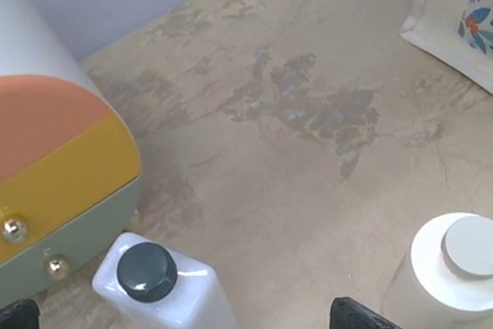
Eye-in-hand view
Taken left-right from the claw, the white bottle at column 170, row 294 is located 1.5 centimetres to the left.
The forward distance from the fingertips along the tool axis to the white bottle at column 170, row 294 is 9.4 centimetres.
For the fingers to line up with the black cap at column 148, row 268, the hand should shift 2.8 centimetres to the left.
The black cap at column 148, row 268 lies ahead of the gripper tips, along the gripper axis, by 10.0 centimetres.
